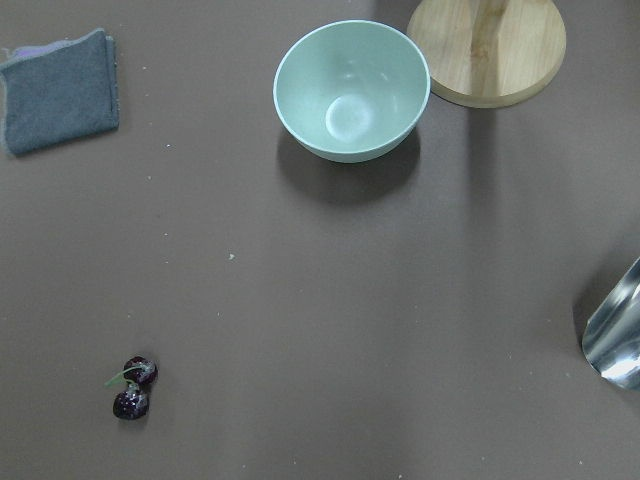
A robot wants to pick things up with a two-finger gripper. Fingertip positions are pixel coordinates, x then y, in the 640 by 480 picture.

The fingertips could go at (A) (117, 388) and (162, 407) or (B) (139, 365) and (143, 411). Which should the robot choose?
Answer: A

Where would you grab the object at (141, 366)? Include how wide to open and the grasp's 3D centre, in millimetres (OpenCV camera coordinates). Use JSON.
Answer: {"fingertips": [[116, 384], [165, 392]], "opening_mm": 45, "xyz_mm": [-153, 127, 392]}

